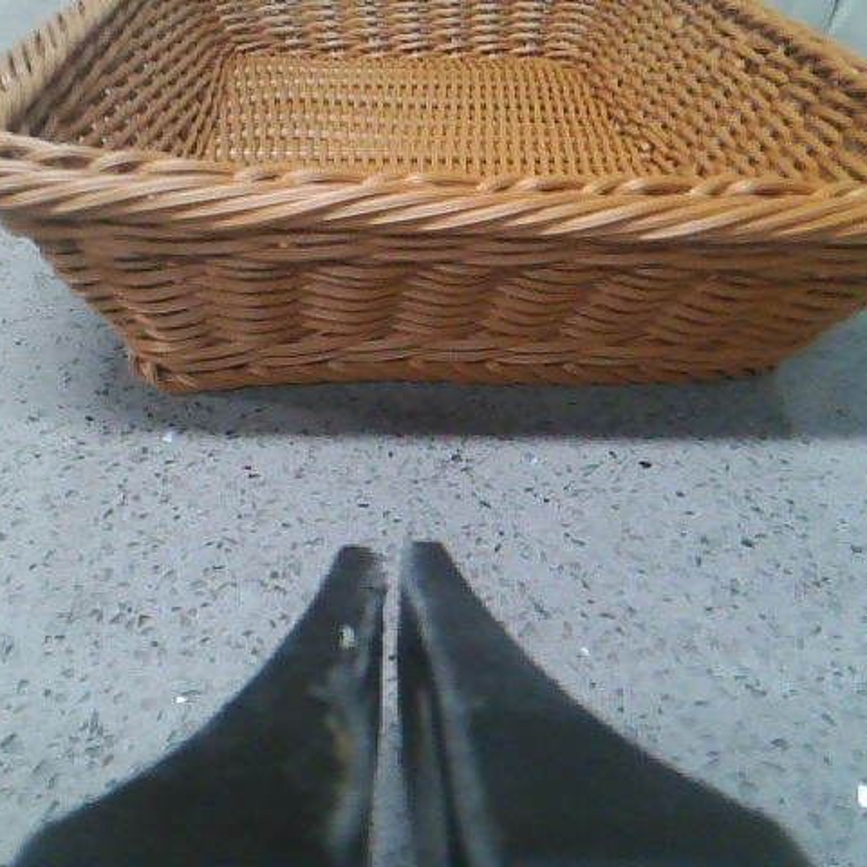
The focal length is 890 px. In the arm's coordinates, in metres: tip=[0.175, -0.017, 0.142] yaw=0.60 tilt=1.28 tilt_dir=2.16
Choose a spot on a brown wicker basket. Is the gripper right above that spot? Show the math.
Brown wicker basket: at (445, 201)
Going straight down, the gripper lands at: (363, 815)
Error right in the picture ≈ 0.009 m
Error up in the picture ≈ 0.084 m
Picture right, in the arm's axes = (cos(yaw), sin(yaw)) = (cos(0.60), sin(0.60)) = (0.825, 0.565)
Picture up, in the arm's axes = (-sin(yaw), cos(yaw)) = (-0.565, 0.825)
Move = error right × picture right + error up × picture up = 0.009 × (0.825, 0.565) + 0.084 × (-0.565, 0.825) = (-0.040, 0.074) m
New position = tip + move = (0.175, -0.017) + (-0.040, 0.074) = (0.135, 0.057) m
Length of the move = √((-0.040)² + 0.074²) = 0.084 m
Lined up (within 0.02 m)? 0.084 ≥ 0.02, so no
